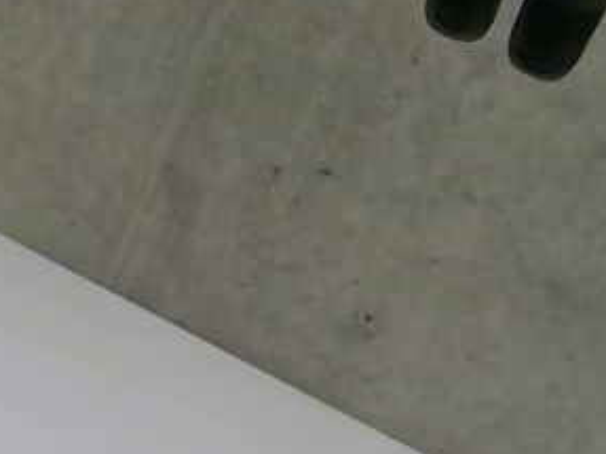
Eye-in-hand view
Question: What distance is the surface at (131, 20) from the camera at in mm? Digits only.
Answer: 679

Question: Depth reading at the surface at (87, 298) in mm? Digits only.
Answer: 662

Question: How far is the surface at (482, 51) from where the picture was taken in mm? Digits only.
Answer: 622

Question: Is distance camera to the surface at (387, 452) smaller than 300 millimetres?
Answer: No.

